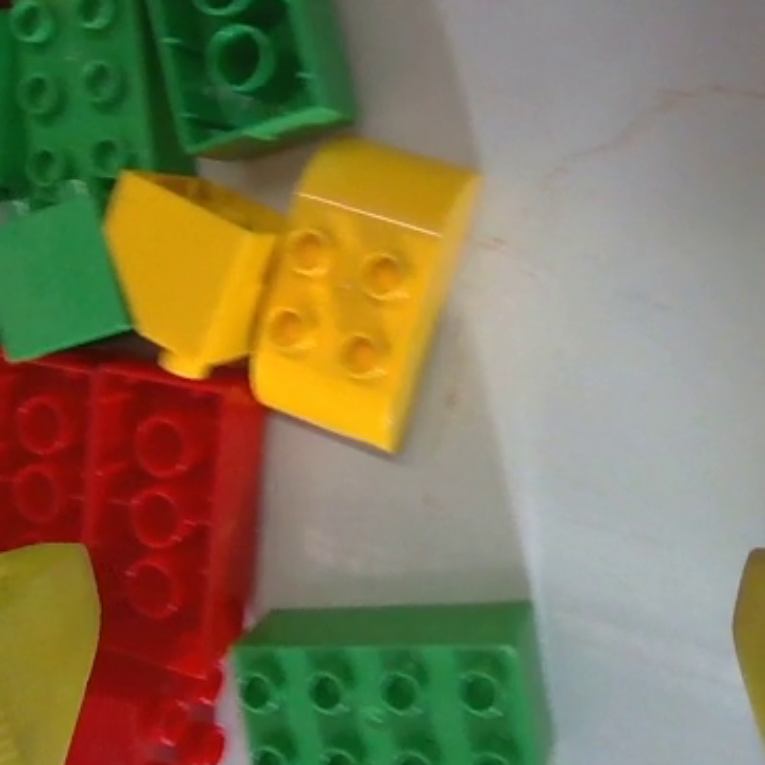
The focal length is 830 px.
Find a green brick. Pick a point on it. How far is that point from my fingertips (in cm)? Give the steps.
Where the fingertips would meet: pixel (417, 586), depth ≈ 9.4 cm
Green brick: pixel (392, 694), depth ≈ 16.5 cm
Forward = object depth - fingertip depth = 16.5 - 9.4 = 7.1 cm
Right of the fingertips ≈ -0.4 cm
Down from the fingertips ≈ 4.7 cm
Distance = √(forward² + right² + down²) = √(7.1² + (-0.4)² + 4.7²) = 8.5 cm
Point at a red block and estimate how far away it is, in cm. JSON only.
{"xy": [138, 482], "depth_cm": 18.3}
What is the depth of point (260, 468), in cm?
19.0
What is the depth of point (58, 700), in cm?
8.5
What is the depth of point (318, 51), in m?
0.16
